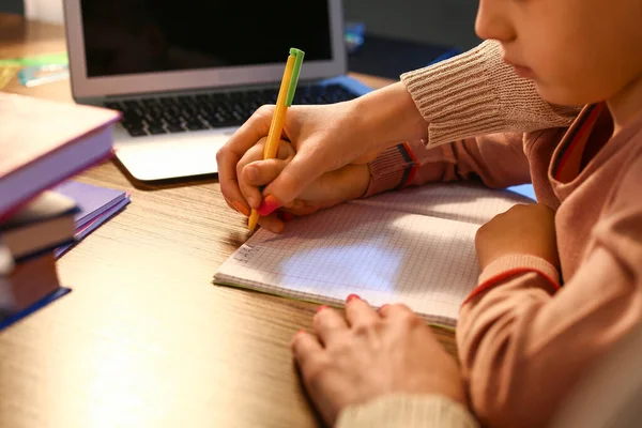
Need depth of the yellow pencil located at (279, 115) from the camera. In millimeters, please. 815 mm
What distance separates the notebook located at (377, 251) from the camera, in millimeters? 782 mm
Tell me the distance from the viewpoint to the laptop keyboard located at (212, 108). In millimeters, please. 1035 mm
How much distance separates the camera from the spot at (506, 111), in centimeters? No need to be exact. 84 cm
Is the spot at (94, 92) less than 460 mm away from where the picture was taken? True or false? false
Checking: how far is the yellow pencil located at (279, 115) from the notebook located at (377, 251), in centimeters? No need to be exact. 13 cm
